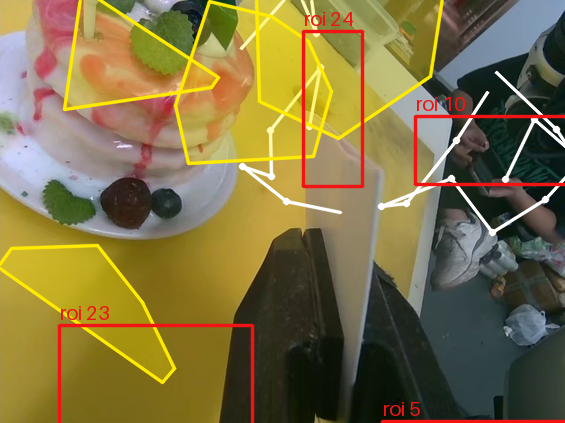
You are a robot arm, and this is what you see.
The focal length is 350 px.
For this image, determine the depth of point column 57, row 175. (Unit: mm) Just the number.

125

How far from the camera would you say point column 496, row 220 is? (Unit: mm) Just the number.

1061

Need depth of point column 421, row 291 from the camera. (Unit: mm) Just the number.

289

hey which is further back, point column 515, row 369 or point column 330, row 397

point column 515, row 369

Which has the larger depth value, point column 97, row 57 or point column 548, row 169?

point column 548, row 169

